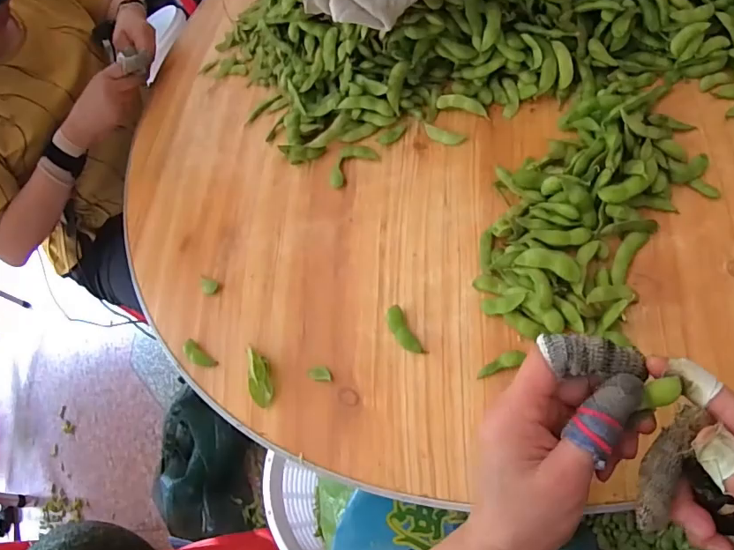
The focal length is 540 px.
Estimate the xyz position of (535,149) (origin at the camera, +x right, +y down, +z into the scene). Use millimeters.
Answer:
(131, -105, 418)

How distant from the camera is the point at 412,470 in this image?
0.359 metres

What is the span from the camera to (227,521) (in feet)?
3.776

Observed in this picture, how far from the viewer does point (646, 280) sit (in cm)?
33.9

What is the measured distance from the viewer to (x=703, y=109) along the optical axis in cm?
36.9

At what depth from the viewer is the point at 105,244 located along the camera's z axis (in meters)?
0.876

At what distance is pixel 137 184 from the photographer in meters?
0.657

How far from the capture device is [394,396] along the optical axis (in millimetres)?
386

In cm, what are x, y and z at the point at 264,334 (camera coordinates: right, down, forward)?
(-8.9, 4.8, 46.0)

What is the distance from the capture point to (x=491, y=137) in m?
0.439

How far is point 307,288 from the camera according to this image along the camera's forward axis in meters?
0.456

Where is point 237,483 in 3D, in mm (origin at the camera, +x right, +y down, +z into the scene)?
(-336, 468, 1203)
